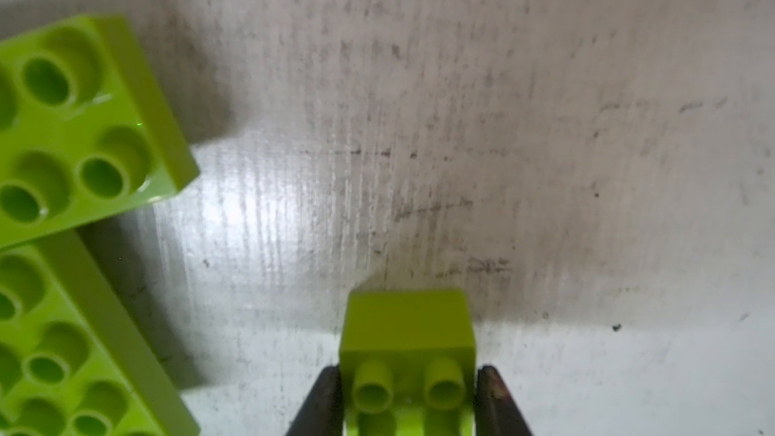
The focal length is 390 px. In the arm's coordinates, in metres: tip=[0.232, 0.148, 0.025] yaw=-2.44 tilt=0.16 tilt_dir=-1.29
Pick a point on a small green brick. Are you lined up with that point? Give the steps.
Small green brick: pixel (408, 344)
Spot straight below the gripper: (414, 393)
Offset right in the picture: about -0.001 m
Offset up in the picture: about 0.014 m
Picture right, in the arm's axes = (cos(yaw), sin(yaw)) = (cos(-2.44), sin(-2.44)) = (-0.764, -0.645)
Picture up, in the arm's axes = (-sin(yaw), cos(yaw)) = (0.645, -0.764)
Move = offset right * picture right + offset up * picture up = -0.001 * (-0.764, -0.645) + 0.014 * (0.645, -0.764) = (0.010, -0.010) m
Target = tip + move = (0.232, 0.148) + (0.010, -0.010) = (0.242, 0.138) m
Distance to move = sqrt(0.010^2 + (-0.010)^2) = 0.014 m
Lined up (within 0.02 m)? 0.014 < 0.02, so yes
